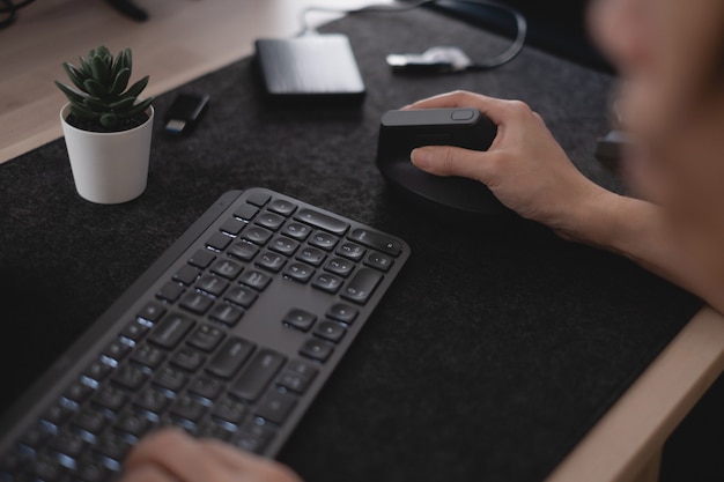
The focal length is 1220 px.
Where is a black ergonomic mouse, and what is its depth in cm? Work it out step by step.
Location: (436, 134)
Opposite edges: (385, 112), (501, 216)
Size in the image = sqrt((501 - 385)**2 + (216 - 112)**2) = 156 px
Actual size ~ 11.4 cm
Depth = focal length * actual size / size in the image = 1220 * 11.4 / 156 = 89.2 cm
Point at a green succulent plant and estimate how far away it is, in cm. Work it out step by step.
Location: (104, 89)
Opposite edges: (64, 62), (135, 117)
Size in the image = sqrt((135 - 64)**2 + (117 - 62)**2) = 90 px
Actual size ~ 6.2 cm
Depth = focal length * actual size / size in the image = 1220 * 6.2 / 90 = 84.0 cm
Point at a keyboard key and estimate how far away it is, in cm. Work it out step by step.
Location: (323, 221)
Opposite edges: (297, 213), (347, 229)
Size in the image = sqrt((347 - 297)**2 + (229 - 213)**2) = 52 px
Actual size ~ 3.7 cm
Depth = focal length * actual size / size in the image = 1220 * 3.7 / 52 = 86.8 cm
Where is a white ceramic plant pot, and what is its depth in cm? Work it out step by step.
Location: (109, 161)
Opposite edges: (66, 145), (147, 173)
Size in the image = sqrt((147 - 66)**2 + (173 - 145)**2) = 86 px
Actual size ~ 6.1 cm
Depth = focal length * actual size / size in the image = 1220 * 6.1 / 86 = 86.5 cm
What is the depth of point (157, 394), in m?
0.73
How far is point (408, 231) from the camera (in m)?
0.89
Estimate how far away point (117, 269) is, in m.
0.83
